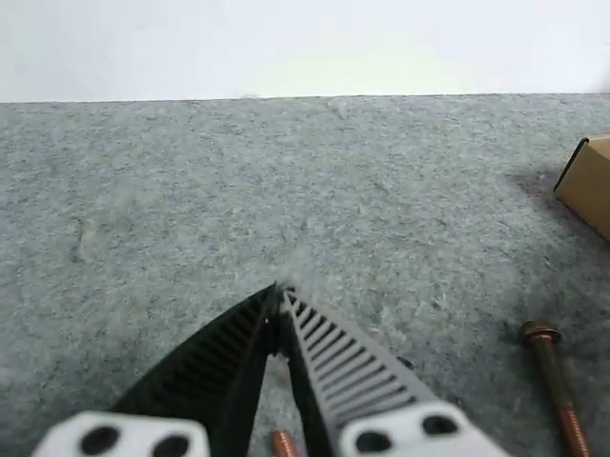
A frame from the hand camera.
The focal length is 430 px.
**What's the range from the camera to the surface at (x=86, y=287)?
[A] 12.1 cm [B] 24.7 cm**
[B] 24.7 cm

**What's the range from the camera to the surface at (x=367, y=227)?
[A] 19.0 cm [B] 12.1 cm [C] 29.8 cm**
[C] 29.8 cm

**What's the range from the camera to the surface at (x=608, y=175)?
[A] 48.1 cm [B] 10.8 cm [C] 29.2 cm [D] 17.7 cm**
[C] 29.2 cm

